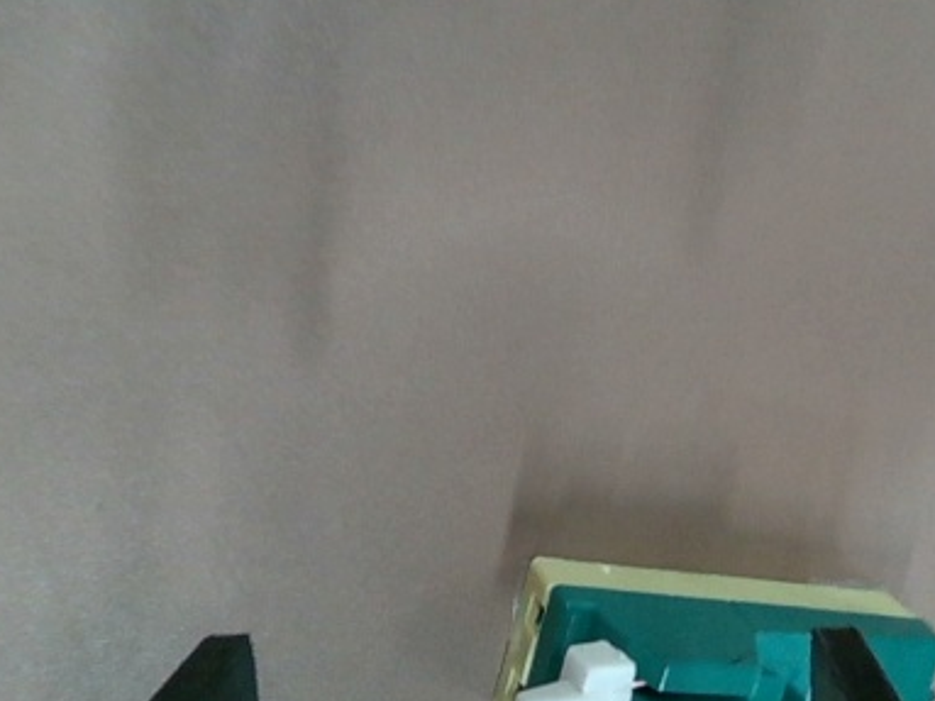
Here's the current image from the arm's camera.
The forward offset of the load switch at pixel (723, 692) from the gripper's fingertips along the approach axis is 5.9 cm.
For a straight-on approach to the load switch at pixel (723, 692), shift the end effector 4.2 cm right and 4.1 cm down.
